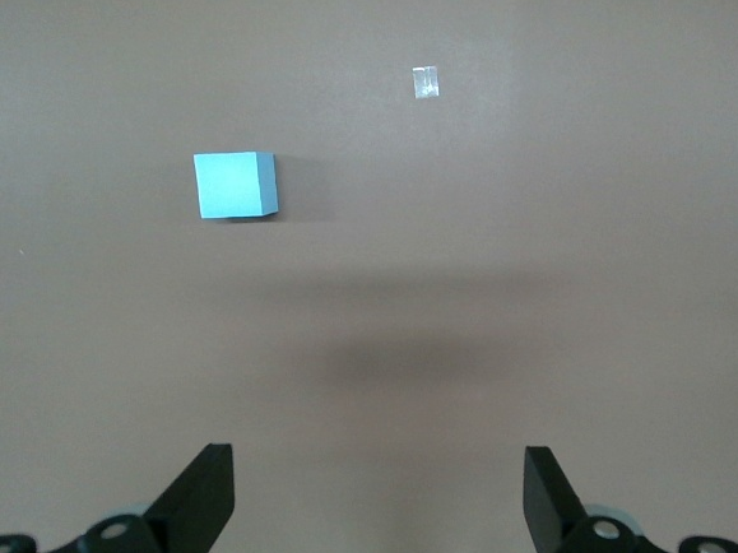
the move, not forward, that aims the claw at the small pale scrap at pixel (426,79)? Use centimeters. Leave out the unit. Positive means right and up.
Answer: (+2.4, +22.4)
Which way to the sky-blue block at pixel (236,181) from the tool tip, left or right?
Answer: left
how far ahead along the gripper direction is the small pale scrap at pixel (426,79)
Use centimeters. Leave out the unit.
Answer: 35.4
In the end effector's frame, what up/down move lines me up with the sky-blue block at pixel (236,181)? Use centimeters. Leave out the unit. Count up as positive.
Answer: +11.9
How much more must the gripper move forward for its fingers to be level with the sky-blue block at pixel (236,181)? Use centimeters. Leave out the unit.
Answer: 32.0
